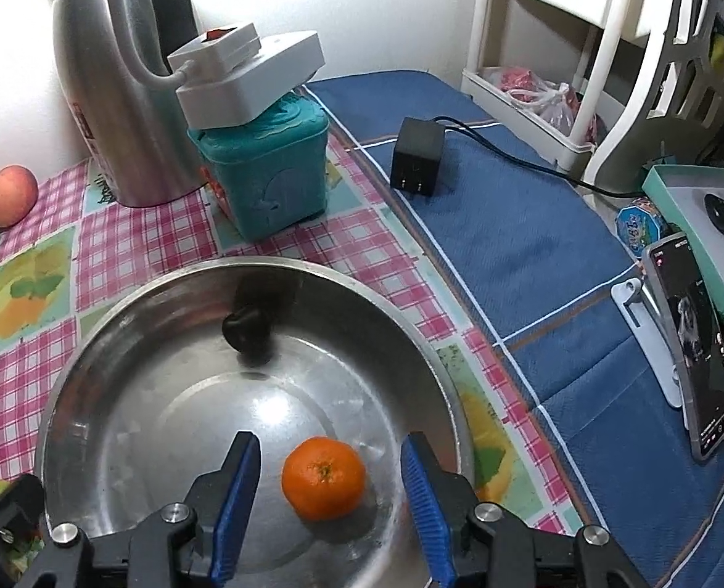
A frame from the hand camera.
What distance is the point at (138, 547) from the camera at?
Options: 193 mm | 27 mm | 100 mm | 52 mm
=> 52 mm
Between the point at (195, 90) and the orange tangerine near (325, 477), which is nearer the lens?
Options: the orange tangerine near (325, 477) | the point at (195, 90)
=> the orange tangerine near (325, 477)
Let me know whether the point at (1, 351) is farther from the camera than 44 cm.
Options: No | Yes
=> No
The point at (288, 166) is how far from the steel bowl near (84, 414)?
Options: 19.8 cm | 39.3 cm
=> 19.8 cm
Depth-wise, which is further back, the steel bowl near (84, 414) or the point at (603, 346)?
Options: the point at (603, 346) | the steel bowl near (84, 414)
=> the point at (603, 346)
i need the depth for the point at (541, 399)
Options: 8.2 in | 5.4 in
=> 8.2 in
